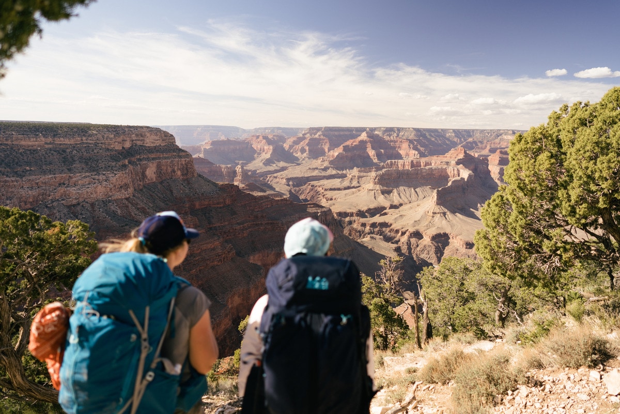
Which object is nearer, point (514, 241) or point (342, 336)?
point (342, 336)

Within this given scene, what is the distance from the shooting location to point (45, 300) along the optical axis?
9156 mm

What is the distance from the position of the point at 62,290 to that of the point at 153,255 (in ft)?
30.2

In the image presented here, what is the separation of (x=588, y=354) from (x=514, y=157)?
5.89m

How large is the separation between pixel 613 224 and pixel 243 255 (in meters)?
39.7

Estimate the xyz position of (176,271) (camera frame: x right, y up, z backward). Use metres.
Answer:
(-13.48, -6.55, -32.19)

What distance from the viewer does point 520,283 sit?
12.7 meters

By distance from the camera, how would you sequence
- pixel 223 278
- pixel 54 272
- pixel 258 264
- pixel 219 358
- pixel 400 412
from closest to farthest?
1. pixel 400 412
2. pixel 54 272
3. pixel 219 358
4. pixel 223 278
5. pixel 258 264

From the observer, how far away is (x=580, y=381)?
16.4ft

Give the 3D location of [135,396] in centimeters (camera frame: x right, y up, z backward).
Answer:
(-110, -119, -200)

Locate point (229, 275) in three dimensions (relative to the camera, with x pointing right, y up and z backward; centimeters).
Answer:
(-904, -764, -3588)

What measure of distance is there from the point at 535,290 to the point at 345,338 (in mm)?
11875

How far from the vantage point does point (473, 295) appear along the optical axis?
1775cm

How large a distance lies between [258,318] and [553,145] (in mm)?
10021

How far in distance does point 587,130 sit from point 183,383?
10.00 m

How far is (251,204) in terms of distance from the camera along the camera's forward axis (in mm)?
55906

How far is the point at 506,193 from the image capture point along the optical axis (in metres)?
10.0

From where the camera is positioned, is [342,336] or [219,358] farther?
[219,358]

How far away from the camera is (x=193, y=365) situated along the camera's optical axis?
231cm

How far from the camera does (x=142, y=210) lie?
4091 centimetres

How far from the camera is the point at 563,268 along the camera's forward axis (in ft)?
31.1

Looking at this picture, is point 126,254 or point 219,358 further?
point 219,358

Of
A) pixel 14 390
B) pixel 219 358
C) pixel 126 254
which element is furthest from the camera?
pixel 219 358
